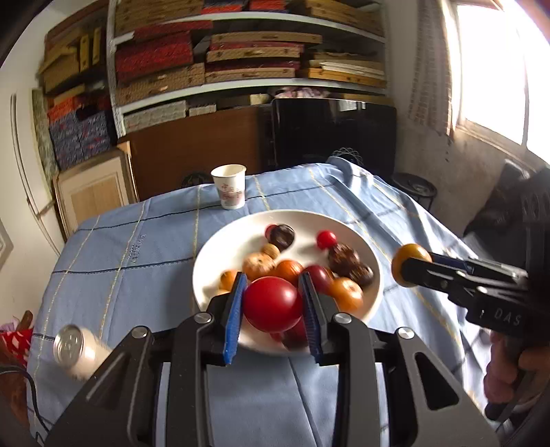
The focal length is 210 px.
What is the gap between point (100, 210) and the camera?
0.98m

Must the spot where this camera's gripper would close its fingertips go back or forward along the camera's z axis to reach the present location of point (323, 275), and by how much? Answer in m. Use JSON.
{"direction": "forward", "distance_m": 0.090}

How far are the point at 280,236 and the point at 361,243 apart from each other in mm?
127

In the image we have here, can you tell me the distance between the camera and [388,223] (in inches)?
15.30

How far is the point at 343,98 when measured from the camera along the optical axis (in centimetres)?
115.1

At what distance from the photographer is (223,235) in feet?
1.08

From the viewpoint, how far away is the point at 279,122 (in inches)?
42.93

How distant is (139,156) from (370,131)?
1495 mm

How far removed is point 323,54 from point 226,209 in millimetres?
1381

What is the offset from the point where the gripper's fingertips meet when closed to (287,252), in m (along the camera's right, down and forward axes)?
(0.026, 0.006, 0.204)

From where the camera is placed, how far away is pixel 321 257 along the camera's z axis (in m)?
0.32

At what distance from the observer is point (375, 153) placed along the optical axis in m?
1.33

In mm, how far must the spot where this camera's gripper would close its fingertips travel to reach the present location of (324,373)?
145

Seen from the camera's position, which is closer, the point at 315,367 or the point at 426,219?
the point at 315,367

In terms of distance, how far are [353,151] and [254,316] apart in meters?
1.42

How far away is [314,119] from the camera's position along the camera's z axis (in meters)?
1.12

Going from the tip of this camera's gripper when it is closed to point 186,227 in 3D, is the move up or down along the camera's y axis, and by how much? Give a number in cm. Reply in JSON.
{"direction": "up", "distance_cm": 3.4}

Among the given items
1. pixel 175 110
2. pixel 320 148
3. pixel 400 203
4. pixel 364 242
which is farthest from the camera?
pixel 320 148

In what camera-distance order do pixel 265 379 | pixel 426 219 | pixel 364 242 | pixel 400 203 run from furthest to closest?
pixel 400 203
pixel 426 219
pixel 364 242
pixel 265 379

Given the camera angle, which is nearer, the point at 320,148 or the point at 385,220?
the point at 385,220

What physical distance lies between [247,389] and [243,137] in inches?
47.58

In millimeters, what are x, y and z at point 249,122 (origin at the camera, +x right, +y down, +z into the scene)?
(-131, -603, 1119)

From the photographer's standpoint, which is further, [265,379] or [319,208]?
[319,208]

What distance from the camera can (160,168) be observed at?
1.09 m

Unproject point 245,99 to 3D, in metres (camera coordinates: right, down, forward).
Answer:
(-0.158, -0.770, 1.111)

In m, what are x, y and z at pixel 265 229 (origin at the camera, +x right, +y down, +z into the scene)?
(-0.010, 0.004, 0.338)

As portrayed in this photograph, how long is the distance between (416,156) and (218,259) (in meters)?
1.61
